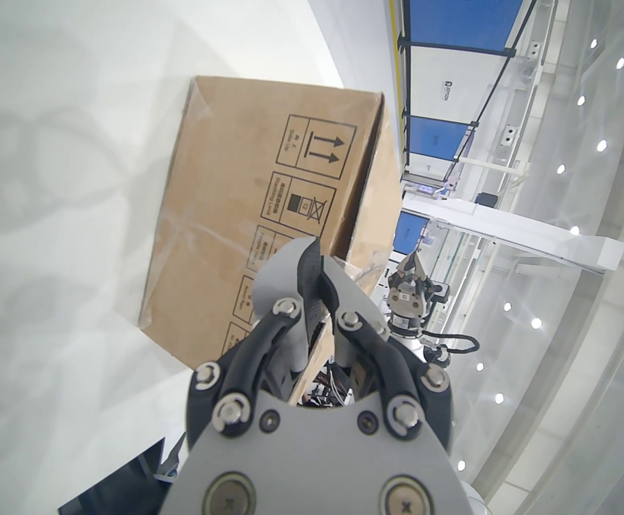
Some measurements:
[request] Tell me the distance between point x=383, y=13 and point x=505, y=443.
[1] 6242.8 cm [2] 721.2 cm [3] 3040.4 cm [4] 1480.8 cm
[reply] [2] 721.2 cm
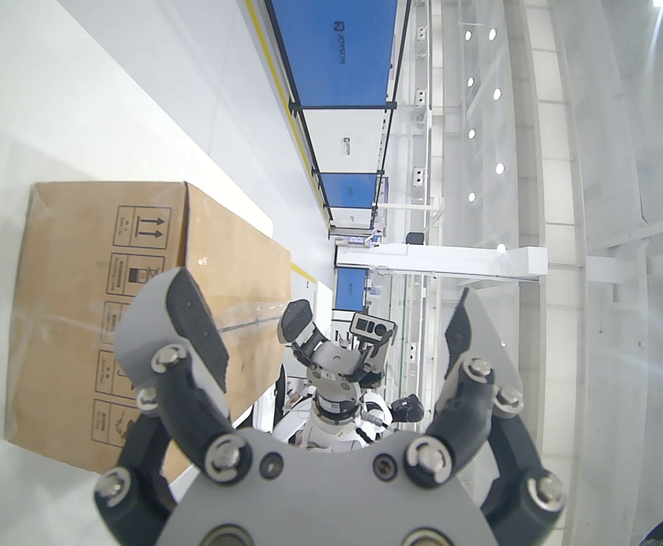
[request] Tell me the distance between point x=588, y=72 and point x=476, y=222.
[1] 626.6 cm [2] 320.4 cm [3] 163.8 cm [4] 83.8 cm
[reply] [2] 320.4 cm
